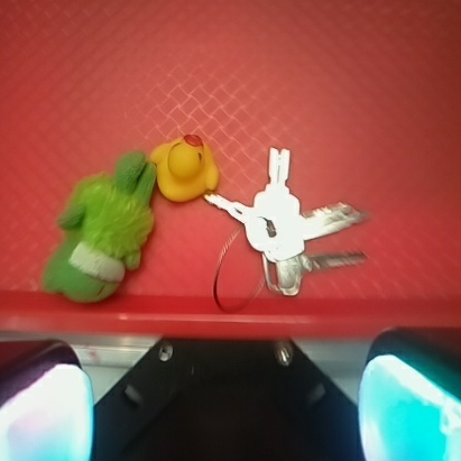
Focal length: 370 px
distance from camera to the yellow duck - 178 millimeters
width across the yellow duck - 31 millimeters
